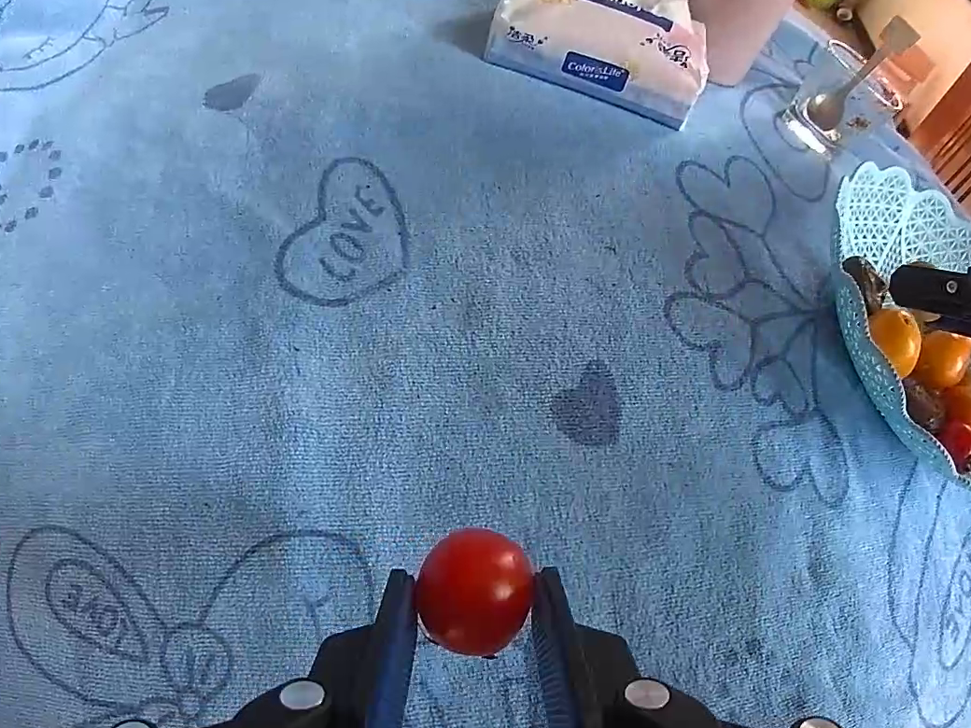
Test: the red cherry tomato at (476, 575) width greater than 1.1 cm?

yes

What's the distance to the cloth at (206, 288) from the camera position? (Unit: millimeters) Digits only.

216

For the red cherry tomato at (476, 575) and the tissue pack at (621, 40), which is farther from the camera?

tissue pack

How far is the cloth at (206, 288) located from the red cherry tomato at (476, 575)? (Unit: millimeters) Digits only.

178

